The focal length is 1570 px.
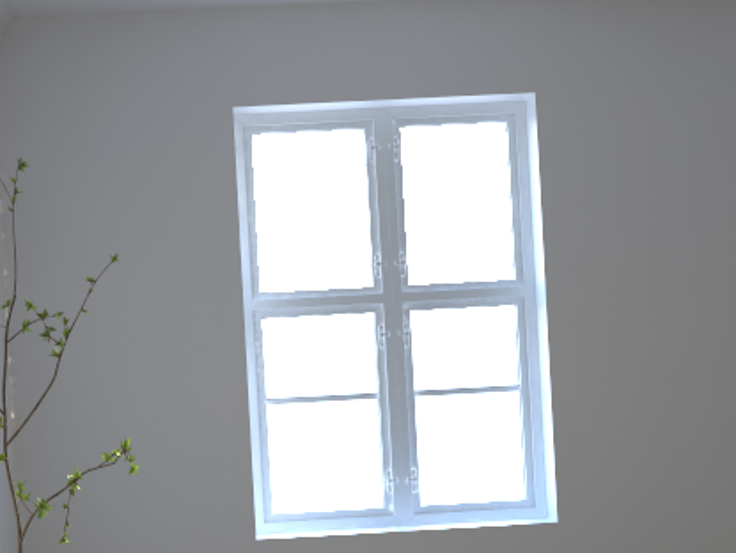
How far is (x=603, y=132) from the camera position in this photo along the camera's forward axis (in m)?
6.37

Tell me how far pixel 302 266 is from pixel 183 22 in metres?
1.09

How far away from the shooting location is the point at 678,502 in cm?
632

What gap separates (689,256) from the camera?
6.38 meters

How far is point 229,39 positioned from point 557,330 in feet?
5.69

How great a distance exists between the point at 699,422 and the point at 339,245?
1612 millimetres

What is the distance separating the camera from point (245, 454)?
6160mm

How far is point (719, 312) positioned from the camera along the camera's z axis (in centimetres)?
637

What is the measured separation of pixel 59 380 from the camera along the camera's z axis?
6.10 metres

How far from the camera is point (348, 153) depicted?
6.52 metres

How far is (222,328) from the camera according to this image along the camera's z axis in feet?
20.3

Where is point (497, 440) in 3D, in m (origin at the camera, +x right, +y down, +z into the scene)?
(0.53, 0.68, 6.51)

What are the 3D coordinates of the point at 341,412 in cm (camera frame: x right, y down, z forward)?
(-11, 56, 646)

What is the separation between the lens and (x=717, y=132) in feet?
21.1

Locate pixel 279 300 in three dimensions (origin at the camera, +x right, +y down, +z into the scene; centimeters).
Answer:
(-36, 10, 641)

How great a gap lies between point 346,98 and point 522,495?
1.78 meters

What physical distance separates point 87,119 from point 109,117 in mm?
84

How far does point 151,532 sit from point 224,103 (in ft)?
5.63
